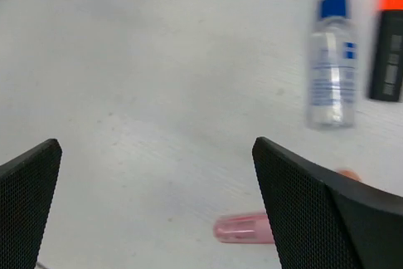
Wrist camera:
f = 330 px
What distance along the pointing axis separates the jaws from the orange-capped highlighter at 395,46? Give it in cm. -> Looks like 11.7 centimeters.
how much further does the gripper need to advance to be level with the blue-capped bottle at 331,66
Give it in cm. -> About 10.7 centimeters along the axis.
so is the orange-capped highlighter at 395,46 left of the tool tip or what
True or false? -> False.
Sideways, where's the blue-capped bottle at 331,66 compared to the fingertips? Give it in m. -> It comes to 0.140 meters to the right.
